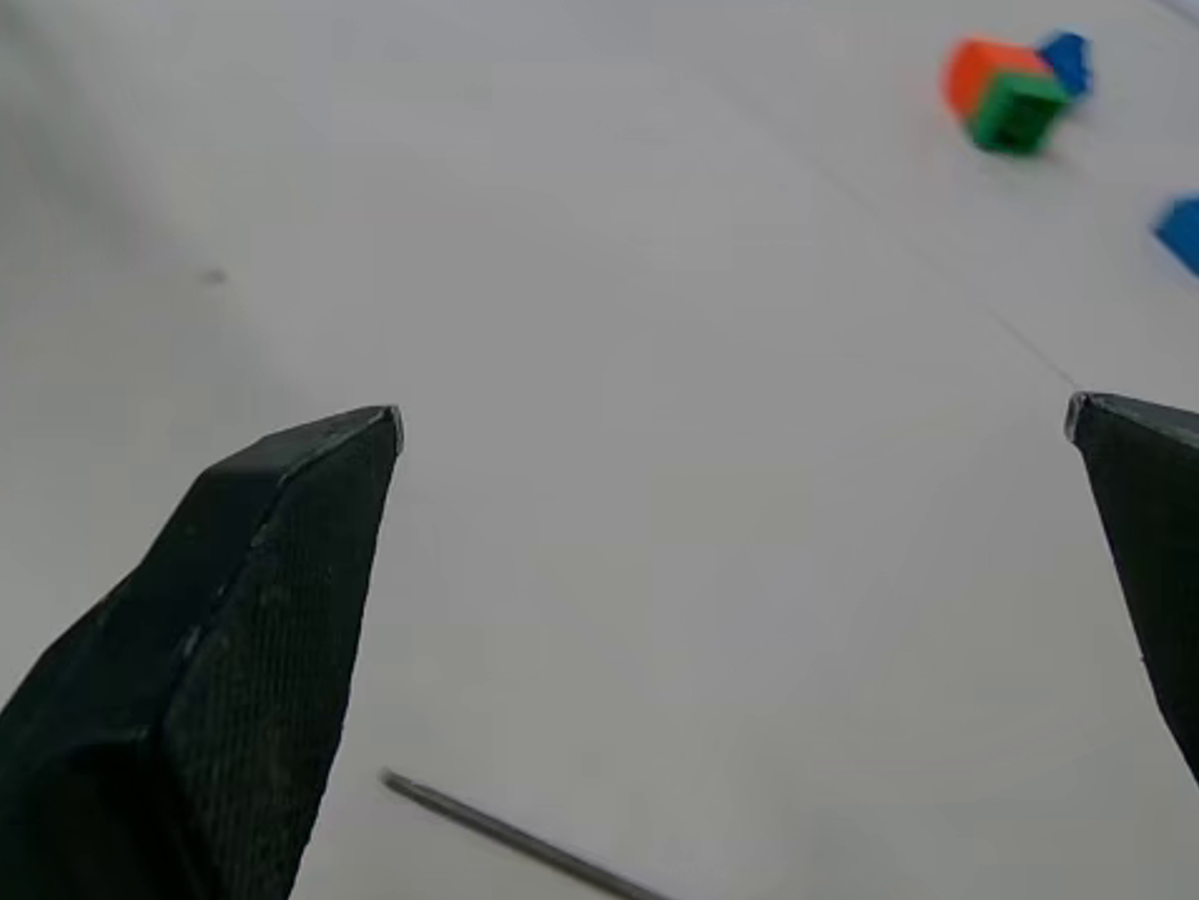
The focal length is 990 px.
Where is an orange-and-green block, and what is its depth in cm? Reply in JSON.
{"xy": [1007, 94], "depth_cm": 41.6}
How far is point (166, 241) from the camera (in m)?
0.266
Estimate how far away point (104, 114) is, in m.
0.294
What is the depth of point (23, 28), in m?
0.311
